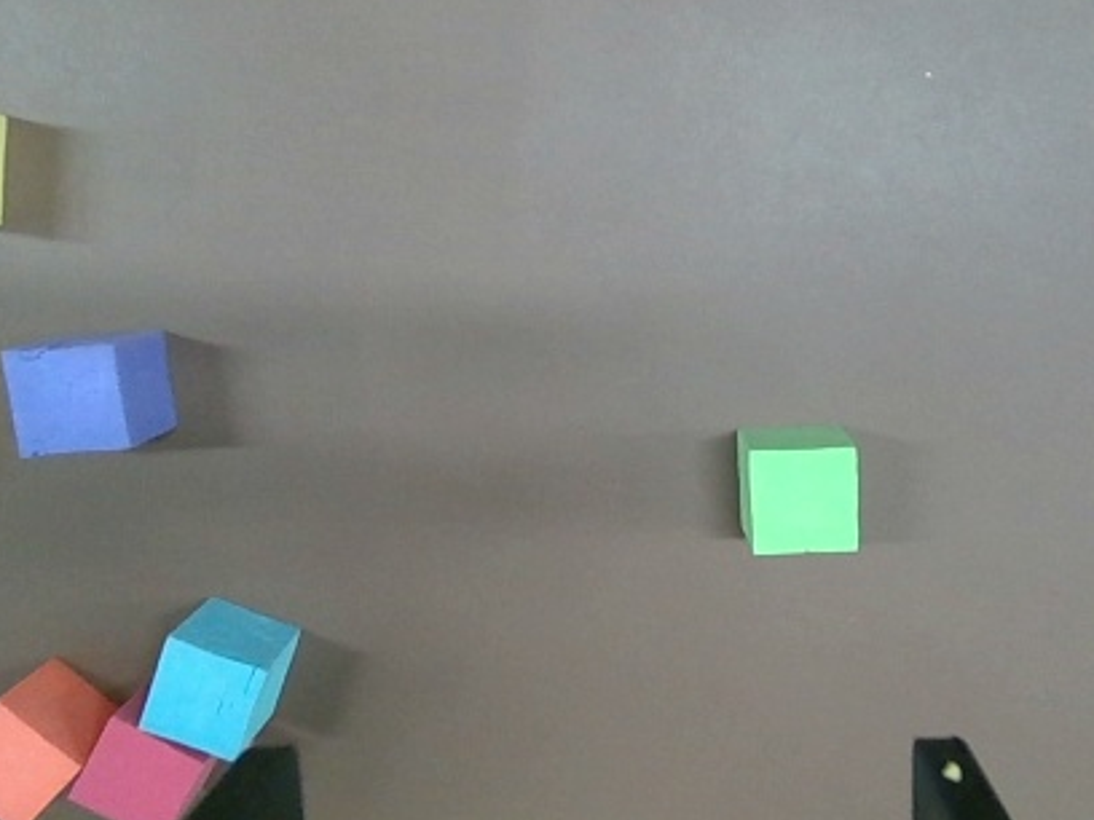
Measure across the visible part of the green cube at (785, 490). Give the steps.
Real span ~ 6.3 cm
Opposite edges: (742, 492), (857, 488)
Span in the image = sqrt((857 - 742)**2 + (492 - 488)**2) = 115 px
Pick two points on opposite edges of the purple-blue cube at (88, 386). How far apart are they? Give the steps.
Real span ~ 6.1 cm
Opposite edges: (83, 339), (97, 451)
Span in the image = sqrt((97 - 83)**2 + (451 - 339)**2) = 113 px
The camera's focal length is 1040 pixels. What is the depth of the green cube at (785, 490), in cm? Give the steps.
Distance = focal length * real span / span in the image = 1040 * 6.3 / 115 = 57.0 cm
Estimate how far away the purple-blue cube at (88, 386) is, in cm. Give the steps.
Distance = focal length * real span / span in the image = 1040 * 6.1 / 113 = 56.1 cm
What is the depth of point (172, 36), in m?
0.579
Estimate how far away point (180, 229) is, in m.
0.598
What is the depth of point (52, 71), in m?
0.582
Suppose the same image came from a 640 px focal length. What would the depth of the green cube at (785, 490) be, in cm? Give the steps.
Distance = focal length * real span / span in the image = 640 * 6.3 / 115 = 35.1 cm
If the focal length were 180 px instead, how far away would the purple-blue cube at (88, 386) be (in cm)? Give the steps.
Distance = focal length * real span / span in the image = 180 * 6.1 / 113 = 9.7 cm
